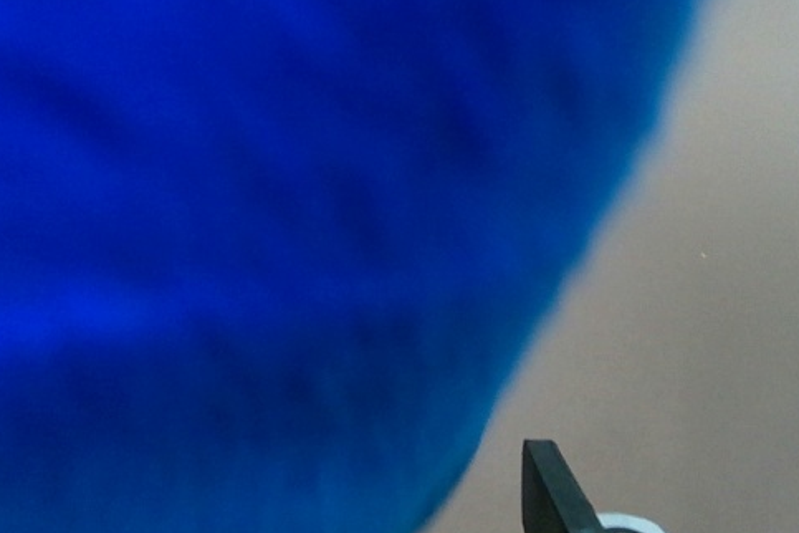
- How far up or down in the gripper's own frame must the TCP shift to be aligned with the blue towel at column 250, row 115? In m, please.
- 0.09 m up
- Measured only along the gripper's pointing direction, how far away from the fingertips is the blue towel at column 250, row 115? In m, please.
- 0.07 m
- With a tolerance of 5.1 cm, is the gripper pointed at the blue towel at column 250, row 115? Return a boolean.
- false
